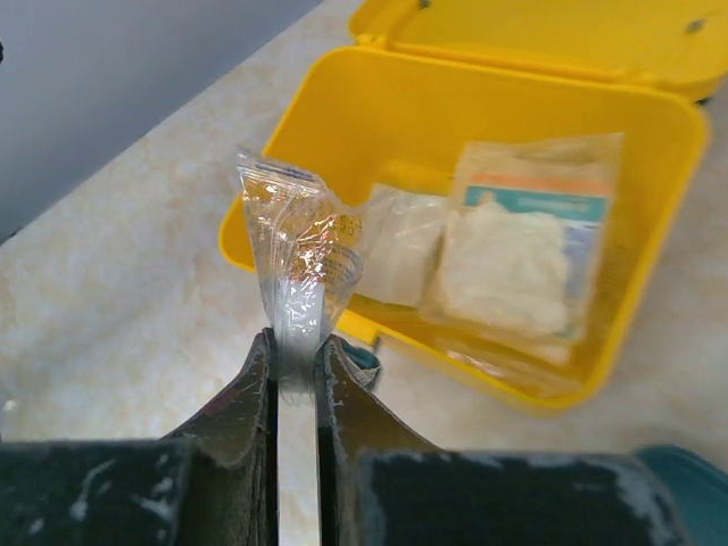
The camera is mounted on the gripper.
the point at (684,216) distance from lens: 33.5 centimetres
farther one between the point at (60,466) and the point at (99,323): the point at (99,323)
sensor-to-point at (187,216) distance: 47.2 centimetres
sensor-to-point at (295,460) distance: 8.1 centimetres
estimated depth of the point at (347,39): 48.3 centimetres
